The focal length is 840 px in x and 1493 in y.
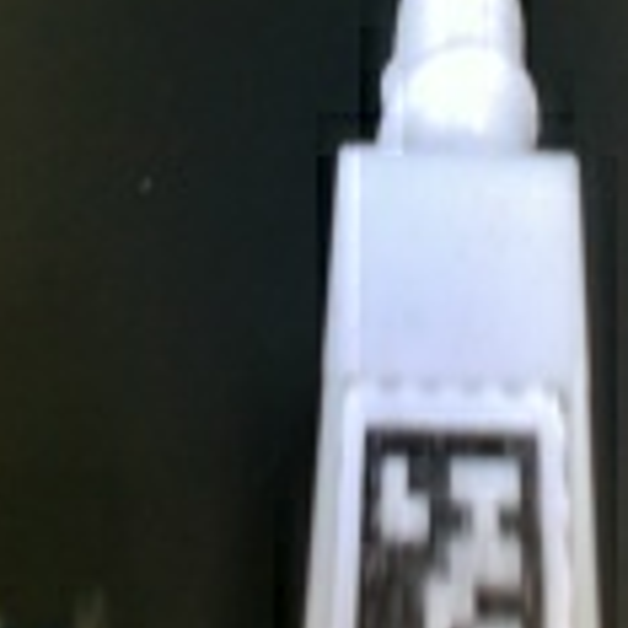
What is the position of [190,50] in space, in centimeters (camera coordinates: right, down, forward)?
(-2.2, -2.7, 15.5)

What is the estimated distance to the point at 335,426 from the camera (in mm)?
94

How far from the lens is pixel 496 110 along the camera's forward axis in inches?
4.32

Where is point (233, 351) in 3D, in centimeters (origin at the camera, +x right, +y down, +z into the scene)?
(-1.2, 0.3, 13.5)

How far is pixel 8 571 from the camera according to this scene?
128 mm

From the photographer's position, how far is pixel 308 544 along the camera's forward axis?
0.124 meters

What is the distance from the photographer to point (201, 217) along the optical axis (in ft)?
0.470

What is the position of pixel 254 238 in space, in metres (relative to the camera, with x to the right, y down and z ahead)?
(-0.010, -0.007, 0.141)

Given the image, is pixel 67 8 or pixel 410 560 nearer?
pixel 410 560

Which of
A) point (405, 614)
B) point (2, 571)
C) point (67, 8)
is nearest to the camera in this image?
point (405, 614)

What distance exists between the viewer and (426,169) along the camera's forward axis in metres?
0.103

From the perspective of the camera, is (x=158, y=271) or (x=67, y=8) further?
(x=67, y=8)

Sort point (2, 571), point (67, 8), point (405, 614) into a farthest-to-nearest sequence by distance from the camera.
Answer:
point (67, 8)
point (2, 571)
point (405, 614)

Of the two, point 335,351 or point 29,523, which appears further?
point 29,523

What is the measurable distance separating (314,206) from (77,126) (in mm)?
43

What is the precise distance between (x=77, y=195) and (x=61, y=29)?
23mm

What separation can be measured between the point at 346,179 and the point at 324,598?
30 millimetres

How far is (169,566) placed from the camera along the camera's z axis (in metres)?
0.125

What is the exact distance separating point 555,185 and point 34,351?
83 mm

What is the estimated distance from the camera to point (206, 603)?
12.3 centimetres

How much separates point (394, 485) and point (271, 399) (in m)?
0.044

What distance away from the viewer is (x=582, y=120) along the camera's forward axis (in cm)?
14.1

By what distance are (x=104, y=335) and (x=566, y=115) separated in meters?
0.079
